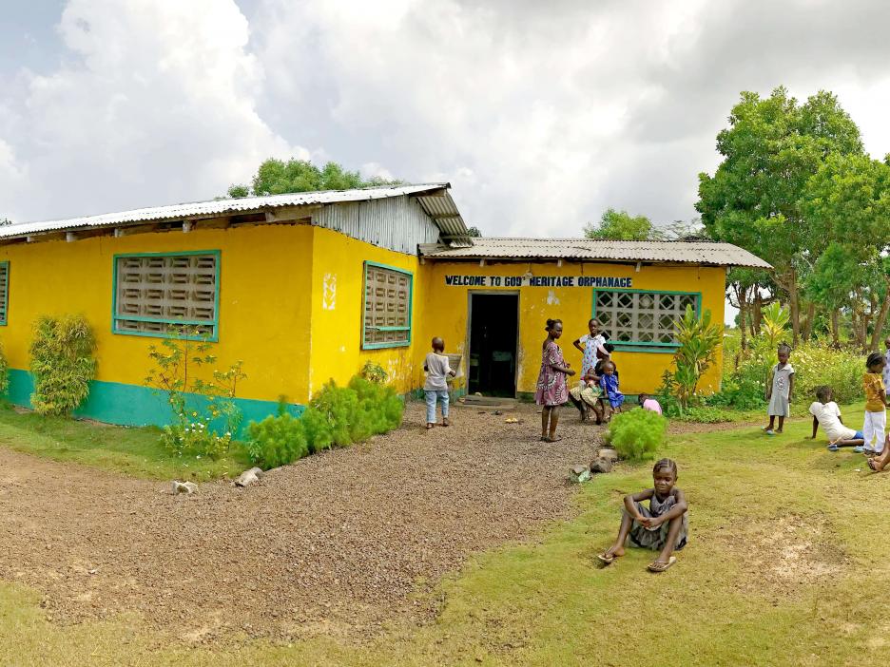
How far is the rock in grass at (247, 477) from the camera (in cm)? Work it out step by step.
Endpoints: (235, 484), (262, 471)
Physical size ≈ 34.4 cm
Size in pixels = sqrt((262 - 235)^2 + (484 - 471)^2) = 30 px
Focal length ≈ 640 px
Depth = focal length * physical size / size in pixels = 640 * 34.4 / 30 = 733.9 cm
